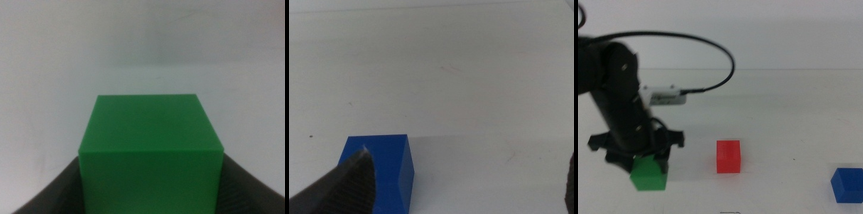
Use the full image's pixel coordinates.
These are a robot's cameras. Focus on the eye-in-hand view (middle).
the blue cube at (387, 172) L/R:
left
the blue cube at (387, 172) depth value (centimeters):
25
